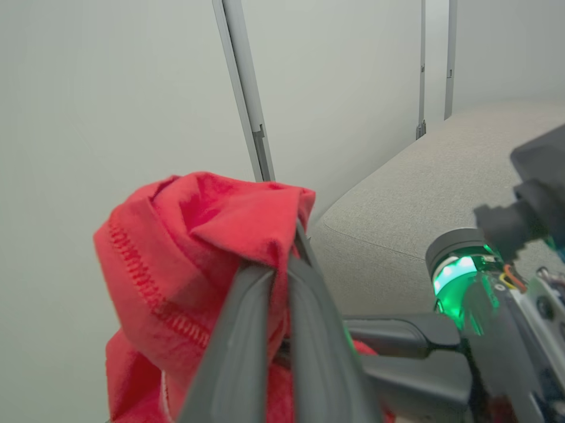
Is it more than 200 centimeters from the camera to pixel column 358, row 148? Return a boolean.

false

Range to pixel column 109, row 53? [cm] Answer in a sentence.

Pixel column 109, row 53 is at a depth of 45.7 centimeters.

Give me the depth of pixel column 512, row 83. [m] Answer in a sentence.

Pixel column 512, row 83 lies at roughly 1.091 meters from the camera.

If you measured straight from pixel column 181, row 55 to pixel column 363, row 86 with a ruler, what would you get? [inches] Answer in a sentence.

Taking depth into account, pixel column 181, row 55 and pixel column 363, row 86 are 28.1 inches apart.

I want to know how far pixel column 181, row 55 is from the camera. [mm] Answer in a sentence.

The range from the camera to pixel column 181, row 55 is 544 millimeters.

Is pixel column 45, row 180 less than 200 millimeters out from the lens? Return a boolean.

false

